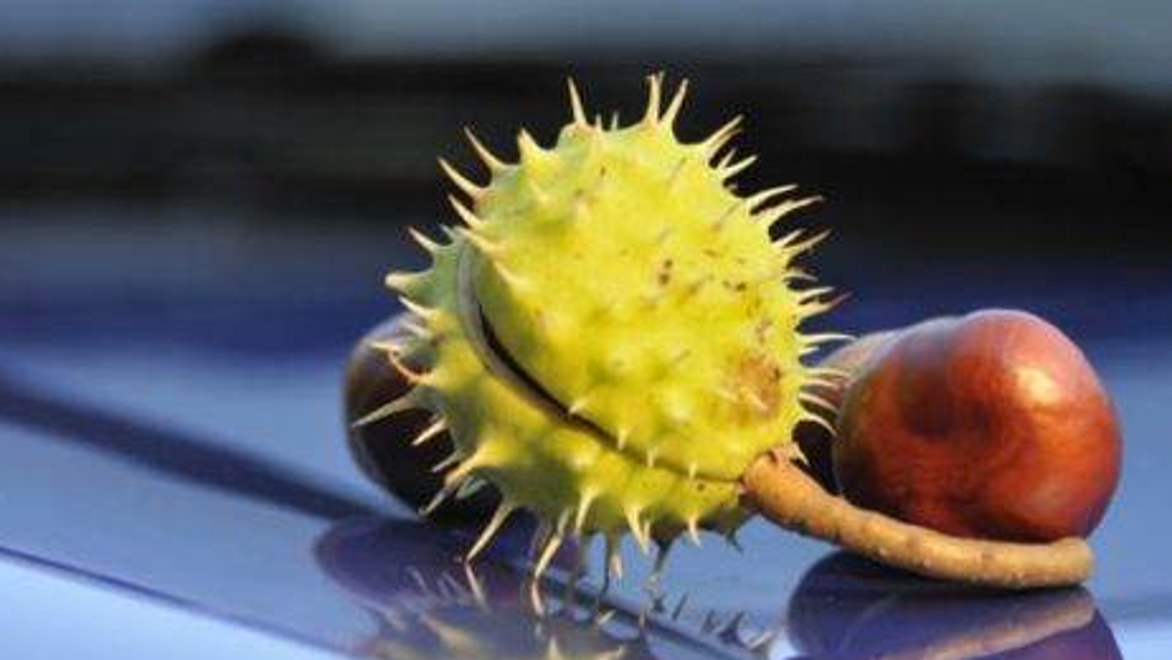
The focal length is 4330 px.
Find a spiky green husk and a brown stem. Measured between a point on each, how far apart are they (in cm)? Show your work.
Spiky green husk: at (612, 331), depth ≈ 49.2 cm
Brown stem: at (901, 536), depth ≈ 51.0 cm
Difference in the image plane ≈ 4.2 cm
Depth difference = 51.0 − 49.2 = 1.8 cm
Distance = √(difference in the image plane² + depth difference²) = √(4.2² + 1.8²) = 4.6 cm
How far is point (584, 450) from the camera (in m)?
0.49
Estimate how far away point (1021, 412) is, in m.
0.51
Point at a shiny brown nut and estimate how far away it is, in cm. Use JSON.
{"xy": [980, 430], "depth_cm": 51.1}
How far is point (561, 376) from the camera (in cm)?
49.3
